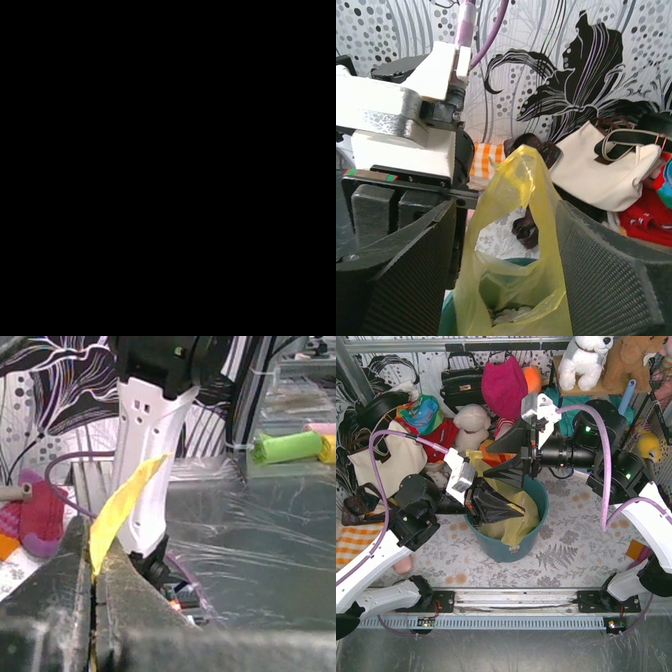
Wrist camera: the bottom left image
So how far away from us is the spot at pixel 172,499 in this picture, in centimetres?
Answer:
84.1 centimetres
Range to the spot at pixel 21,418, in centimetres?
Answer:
80.4 centimetres
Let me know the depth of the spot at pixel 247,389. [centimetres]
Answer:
85.7 centimetres
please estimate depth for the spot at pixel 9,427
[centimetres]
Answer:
81.0 centimetres
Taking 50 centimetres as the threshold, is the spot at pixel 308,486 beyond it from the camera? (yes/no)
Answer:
yes
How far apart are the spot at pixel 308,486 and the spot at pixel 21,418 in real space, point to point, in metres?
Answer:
0.515 metres
